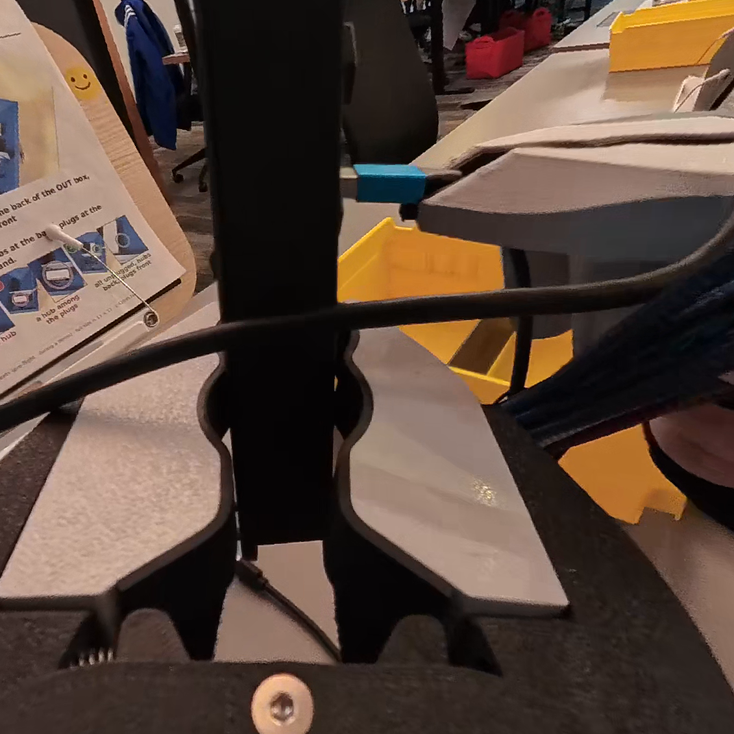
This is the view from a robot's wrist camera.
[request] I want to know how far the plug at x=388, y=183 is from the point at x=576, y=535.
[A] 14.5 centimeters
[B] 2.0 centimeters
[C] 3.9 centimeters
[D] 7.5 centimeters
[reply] D
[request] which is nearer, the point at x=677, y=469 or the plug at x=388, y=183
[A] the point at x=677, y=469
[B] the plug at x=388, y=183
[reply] B
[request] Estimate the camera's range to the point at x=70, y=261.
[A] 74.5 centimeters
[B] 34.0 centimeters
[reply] B
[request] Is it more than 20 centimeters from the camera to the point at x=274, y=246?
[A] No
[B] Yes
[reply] A
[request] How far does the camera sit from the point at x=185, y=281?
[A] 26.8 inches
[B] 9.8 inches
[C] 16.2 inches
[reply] C
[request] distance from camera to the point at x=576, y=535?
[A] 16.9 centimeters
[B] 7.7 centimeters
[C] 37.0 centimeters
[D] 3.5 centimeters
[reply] B
